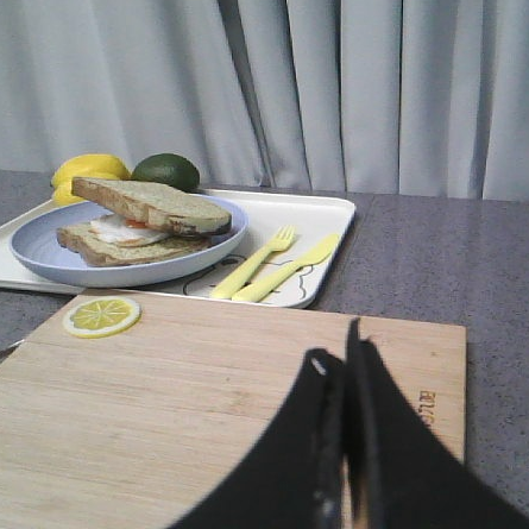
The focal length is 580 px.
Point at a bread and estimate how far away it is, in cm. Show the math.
Pixel: (172, 211)
Edges: (76, 177), (227, 230)
Span in pixels = √((227 - 76)² + (230 - 177)²) = 160 px
Physical span ≈ 16.2 cm
Distance from the camera = focal length · physical span / span in pixels = 580 · 16.2 / 160 = 58.7 cm
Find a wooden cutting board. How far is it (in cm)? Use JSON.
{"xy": [109, 433], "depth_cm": 35.5}
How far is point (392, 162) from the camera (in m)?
0.77
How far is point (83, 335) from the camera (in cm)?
44.6
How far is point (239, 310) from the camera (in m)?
0.48
